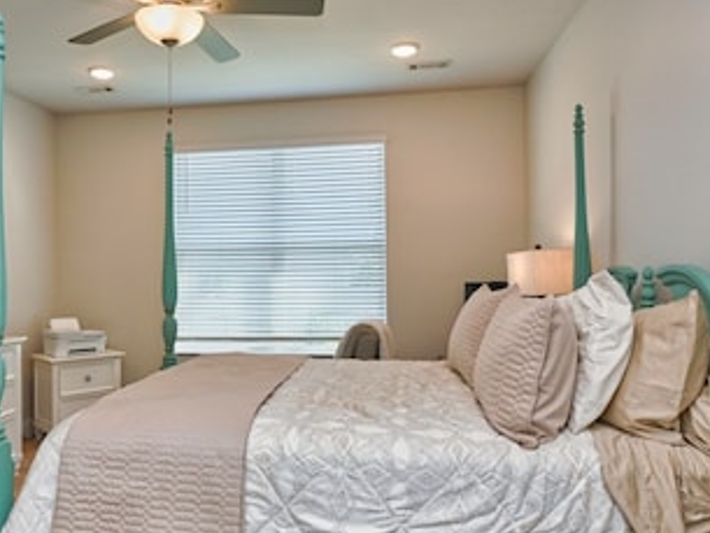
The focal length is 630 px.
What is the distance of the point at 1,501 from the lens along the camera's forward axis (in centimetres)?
163

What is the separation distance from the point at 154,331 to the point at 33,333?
2.94ft

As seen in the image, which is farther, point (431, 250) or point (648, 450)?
point (431, 250)

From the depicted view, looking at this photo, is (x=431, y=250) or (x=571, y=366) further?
(x=431, y=250)

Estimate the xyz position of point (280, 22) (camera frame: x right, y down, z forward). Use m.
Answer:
(-0.40, -1.26, 3.18)

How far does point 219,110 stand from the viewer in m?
4.76

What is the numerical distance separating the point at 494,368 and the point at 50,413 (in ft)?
11.3

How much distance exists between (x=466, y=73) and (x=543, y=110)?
0.56 m

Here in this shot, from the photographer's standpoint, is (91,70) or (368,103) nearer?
(91,70)

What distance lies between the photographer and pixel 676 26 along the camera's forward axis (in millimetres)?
2287

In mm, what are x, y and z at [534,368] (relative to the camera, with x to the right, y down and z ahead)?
(466, 274, 1762)

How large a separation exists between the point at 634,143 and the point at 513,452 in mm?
1561

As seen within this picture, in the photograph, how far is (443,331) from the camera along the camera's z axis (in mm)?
4712

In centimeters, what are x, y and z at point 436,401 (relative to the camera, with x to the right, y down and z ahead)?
(25, 44, 210)

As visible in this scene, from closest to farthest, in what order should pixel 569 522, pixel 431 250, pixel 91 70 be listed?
pixel 569 522 → pixel 91 70 → pixel 431 250

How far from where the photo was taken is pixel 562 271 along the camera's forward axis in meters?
3.28

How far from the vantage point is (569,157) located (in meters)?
3.59

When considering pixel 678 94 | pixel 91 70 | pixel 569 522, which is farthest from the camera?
pixel 91 70

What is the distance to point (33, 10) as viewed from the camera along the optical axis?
2857mm

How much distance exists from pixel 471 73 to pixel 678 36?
2.10 m

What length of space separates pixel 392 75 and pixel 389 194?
0.87 m

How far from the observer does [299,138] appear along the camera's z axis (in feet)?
15.5

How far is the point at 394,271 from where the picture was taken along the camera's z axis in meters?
4.70
